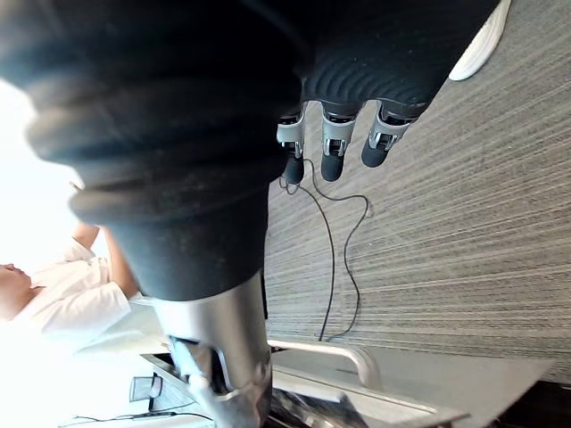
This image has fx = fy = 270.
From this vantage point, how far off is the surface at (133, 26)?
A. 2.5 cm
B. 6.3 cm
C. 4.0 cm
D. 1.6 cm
C. 4.0 cm
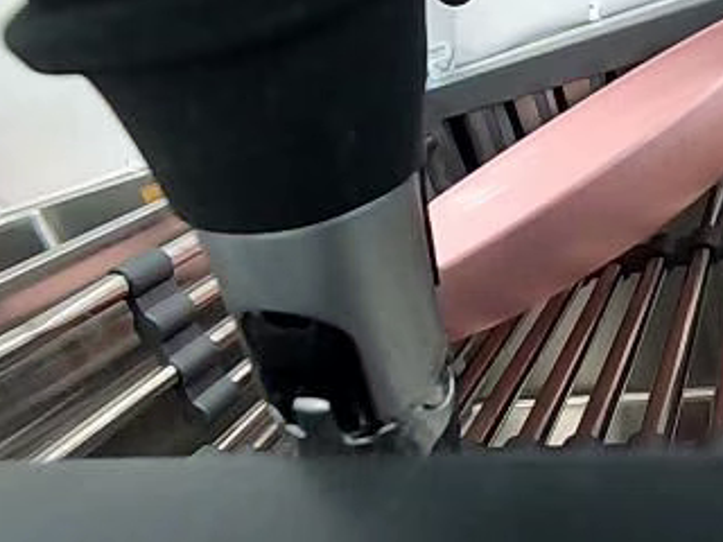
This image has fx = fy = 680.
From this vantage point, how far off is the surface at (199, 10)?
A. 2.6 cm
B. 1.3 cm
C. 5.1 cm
C. 5.1 cm
